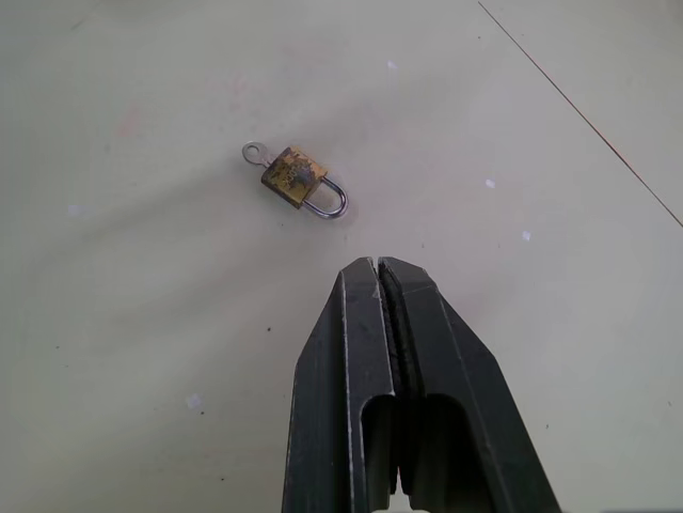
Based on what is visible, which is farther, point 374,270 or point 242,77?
point 242,77

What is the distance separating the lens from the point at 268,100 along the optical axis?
22.6 cm

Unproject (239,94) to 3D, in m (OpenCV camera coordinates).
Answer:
(-0.051, -0.085, 0.223)

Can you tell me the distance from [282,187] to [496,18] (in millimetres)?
208

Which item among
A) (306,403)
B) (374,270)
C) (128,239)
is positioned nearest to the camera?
(306,403)

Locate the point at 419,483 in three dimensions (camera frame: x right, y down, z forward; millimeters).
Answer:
(13, 35, 65)

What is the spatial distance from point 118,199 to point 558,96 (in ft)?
0.86

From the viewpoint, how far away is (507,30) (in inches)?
11.05

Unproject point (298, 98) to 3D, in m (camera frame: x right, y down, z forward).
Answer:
(-0.021, -0.086, 0.230)

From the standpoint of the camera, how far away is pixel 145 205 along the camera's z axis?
0.19 meters

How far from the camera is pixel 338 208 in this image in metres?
0.20

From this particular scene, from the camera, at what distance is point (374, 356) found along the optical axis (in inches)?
2.52

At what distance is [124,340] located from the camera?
16.1cm

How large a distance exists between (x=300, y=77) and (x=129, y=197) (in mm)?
114

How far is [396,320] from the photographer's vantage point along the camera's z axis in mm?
73

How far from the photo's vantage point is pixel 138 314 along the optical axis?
0.17 metres

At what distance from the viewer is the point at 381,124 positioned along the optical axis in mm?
233

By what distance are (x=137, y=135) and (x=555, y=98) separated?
24.7cm

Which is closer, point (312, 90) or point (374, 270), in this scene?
point (374, 270)

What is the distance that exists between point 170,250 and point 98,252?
0.03 m

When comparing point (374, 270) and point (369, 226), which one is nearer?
point (374, 270)

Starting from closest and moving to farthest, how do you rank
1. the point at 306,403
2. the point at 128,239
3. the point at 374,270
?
the point at 306,403 < the point at 374,270 < the point at 128,239

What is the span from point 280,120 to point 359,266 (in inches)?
6.13
